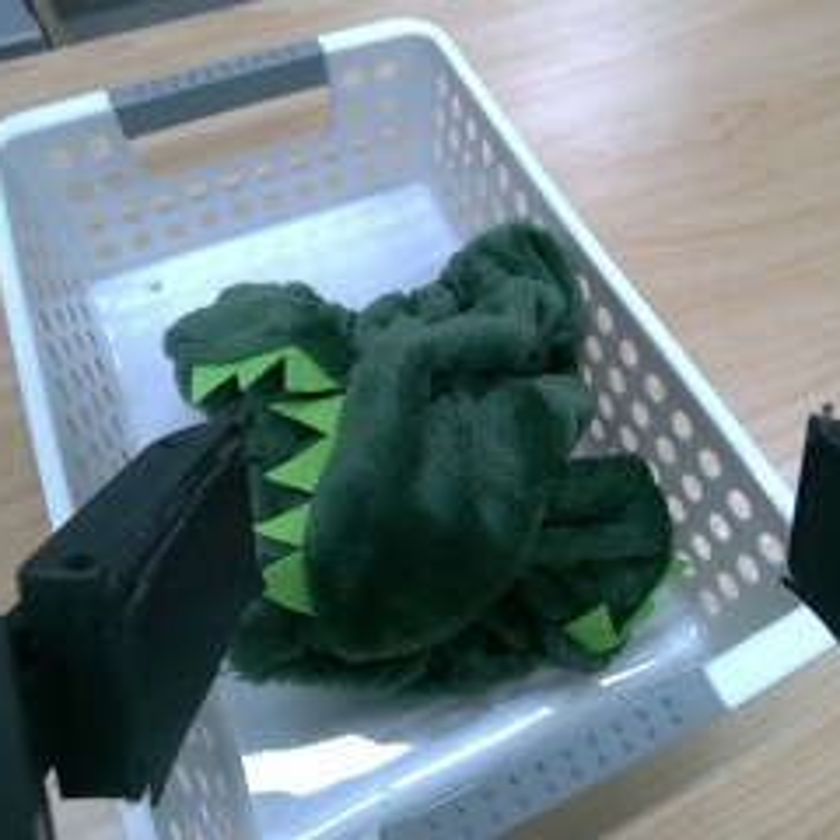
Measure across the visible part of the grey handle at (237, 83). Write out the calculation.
Actual span ≈ 7.6 cm
Edge pixels: (121, 114), (324, 61)
Span in the image = √((324 − 121)² + (114 − 61)²) = 210 px
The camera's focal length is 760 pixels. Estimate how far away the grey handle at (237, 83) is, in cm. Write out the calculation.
Depth = focal length × actual span ÷ span in the image = 760 × 7.6 ÷ 210 = 27.5 cm
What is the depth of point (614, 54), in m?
0.41
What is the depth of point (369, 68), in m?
0.29
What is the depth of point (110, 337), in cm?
30.2
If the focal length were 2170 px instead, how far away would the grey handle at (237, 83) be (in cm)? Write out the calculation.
Depth = focal length × actual span ÷ span in the image = 2170 × 7.6 ÷ 210 = 78.5 cm
